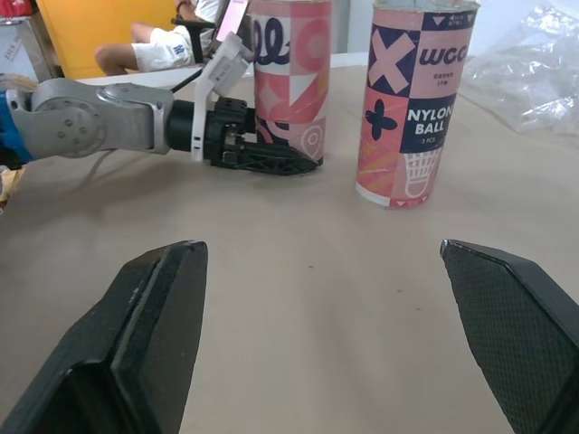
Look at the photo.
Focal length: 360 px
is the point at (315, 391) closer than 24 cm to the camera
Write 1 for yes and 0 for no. 1
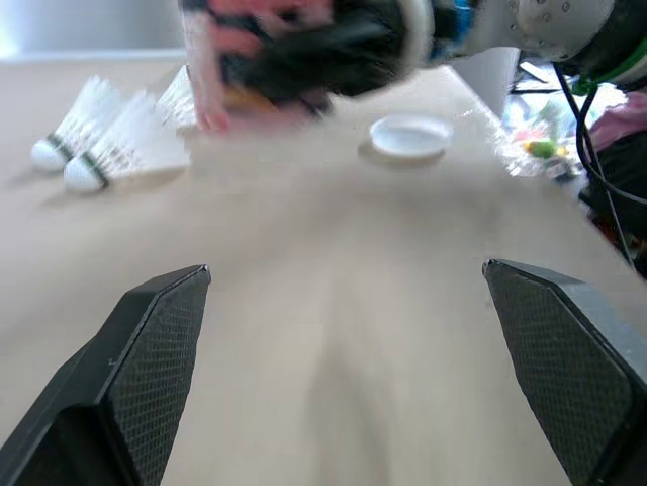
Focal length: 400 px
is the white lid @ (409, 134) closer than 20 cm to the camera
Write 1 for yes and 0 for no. 0
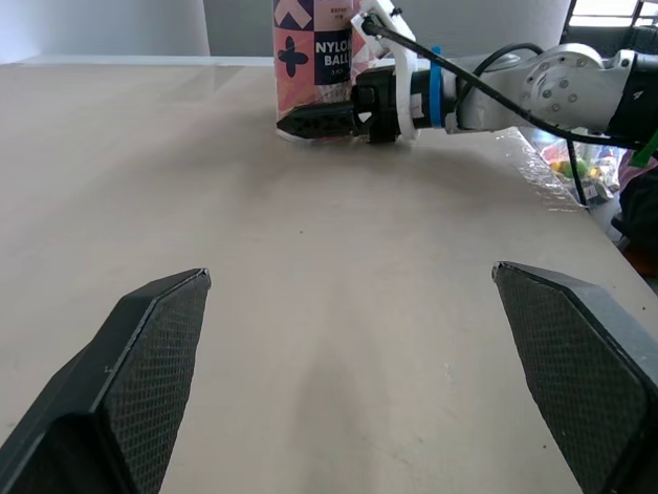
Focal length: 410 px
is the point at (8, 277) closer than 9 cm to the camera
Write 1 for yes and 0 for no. 0
